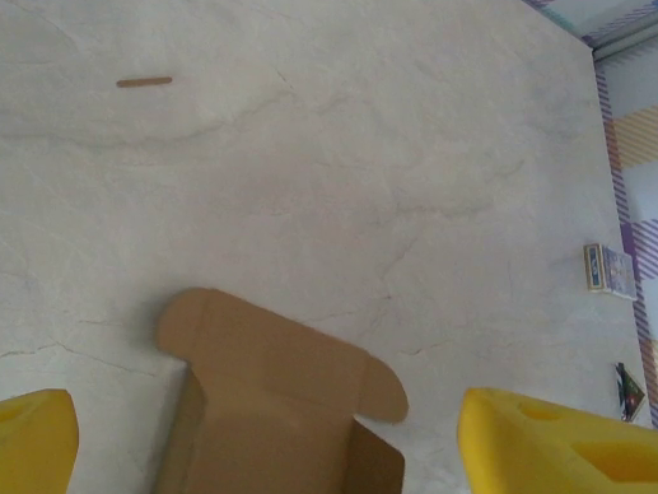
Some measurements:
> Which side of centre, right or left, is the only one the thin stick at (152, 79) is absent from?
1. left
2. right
2
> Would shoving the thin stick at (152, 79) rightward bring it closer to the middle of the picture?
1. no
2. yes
2
